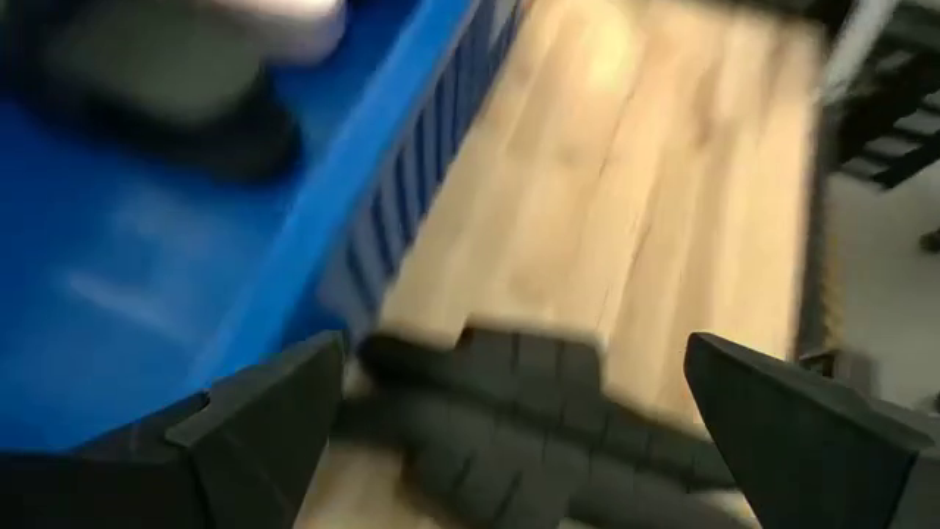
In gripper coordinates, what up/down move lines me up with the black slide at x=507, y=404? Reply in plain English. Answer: Move the gripper 4.4 inches down.
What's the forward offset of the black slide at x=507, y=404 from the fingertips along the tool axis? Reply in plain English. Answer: Around 5.3 inches forward.
